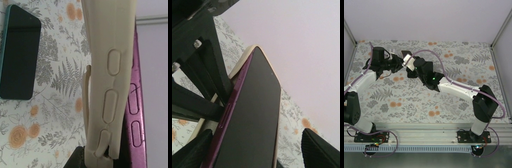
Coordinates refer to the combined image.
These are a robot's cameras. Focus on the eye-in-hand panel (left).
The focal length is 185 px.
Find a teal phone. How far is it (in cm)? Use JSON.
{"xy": [19, 51], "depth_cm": 29.7}
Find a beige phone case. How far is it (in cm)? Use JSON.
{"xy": [108, 73], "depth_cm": 5.6}
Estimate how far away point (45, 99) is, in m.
0.376
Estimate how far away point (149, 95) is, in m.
0.777
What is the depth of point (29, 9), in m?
0.320
